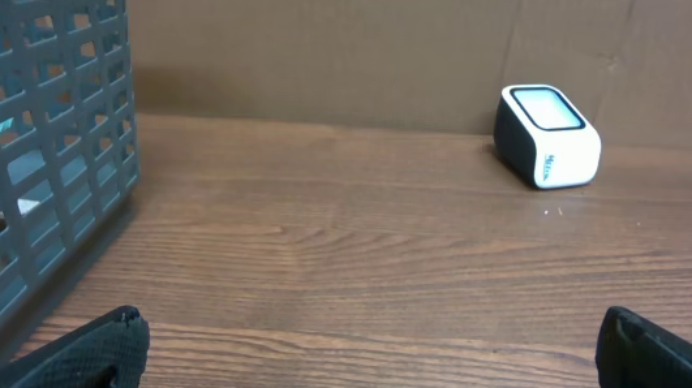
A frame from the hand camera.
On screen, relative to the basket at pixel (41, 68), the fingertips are lower.
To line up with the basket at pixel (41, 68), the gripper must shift left.
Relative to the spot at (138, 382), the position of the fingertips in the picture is higher.
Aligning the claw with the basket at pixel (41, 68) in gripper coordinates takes 19.0 cm left and 2.4 cm up.
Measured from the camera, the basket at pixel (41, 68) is 24.4 cm away.
